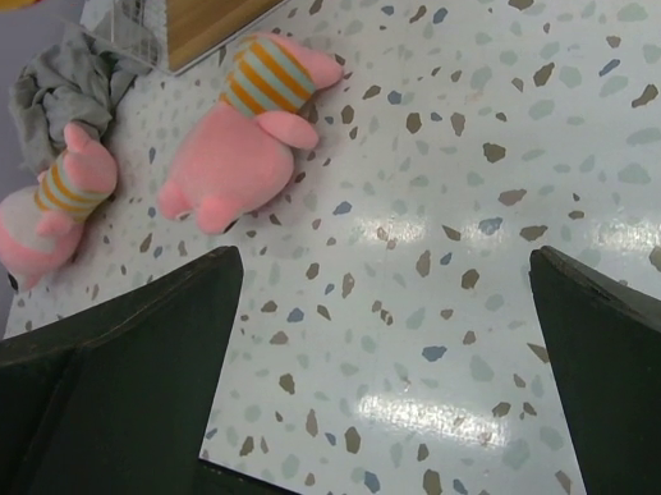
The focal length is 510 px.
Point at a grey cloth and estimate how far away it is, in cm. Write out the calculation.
Location: (77, 82)
Opposite edges: (20, 140), (146, 28)
Apparent span = sqrt((146 - 20)^2 + (140 - 28)^2) = 169 px
Physical span: about 20.8 cm
Distance = focal length * physical span / apparent span = 510 * 20.8 / 169 = 62.8 cm
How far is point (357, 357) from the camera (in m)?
0.402
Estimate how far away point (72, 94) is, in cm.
62.2
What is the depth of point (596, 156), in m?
0.345
